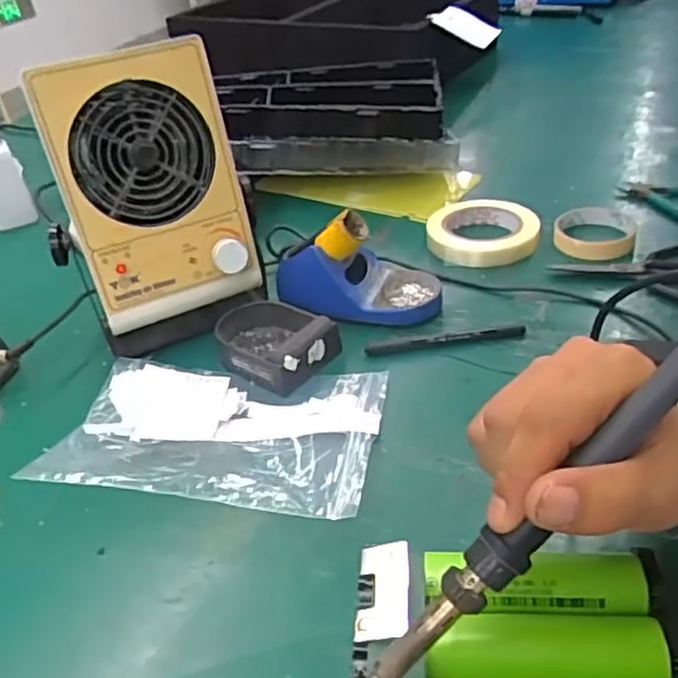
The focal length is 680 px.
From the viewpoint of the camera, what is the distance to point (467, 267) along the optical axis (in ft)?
2.255

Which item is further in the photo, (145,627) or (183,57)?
(183,57)

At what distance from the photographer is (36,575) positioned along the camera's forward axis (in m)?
0.441

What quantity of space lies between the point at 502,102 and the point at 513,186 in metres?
0.327

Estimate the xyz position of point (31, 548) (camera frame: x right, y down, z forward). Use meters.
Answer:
(-0.206, 0.141, 0.458)

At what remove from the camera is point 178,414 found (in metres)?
0.533

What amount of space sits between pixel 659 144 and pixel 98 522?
0.808 m

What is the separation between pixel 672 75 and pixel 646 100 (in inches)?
6.06

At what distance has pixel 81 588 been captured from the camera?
43.0 cm

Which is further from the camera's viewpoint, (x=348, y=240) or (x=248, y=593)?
(x=348, y=240)

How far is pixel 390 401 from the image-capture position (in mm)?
528

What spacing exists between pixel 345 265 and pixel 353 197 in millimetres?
236

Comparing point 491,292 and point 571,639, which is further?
point 491,292

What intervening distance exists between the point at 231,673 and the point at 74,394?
1.016 ft

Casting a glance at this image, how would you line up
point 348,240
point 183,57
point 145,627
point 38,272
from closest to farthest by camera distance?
1. point 145,627
2. point 183,57
3. point 348,240
4. point 38,272

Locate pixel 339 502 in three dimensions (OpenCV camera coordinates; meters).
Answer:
(0.000, 0.103, 0.430)

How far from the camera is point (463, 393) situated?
536 mm

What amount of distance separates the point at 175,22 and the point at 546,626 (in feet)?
3.989

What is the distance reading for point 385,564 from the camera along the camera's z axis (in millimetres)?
333

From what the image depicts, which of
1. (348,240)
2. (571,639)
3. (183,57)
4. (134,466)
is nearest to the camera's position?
(571,639)

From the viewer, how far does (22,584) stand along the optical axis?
43.5 cm

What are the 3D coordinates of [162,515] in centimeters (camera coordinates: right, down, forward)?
(-12.1, 12.1, 46.7)

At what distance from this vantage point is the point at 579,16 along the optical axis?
1.484 meters
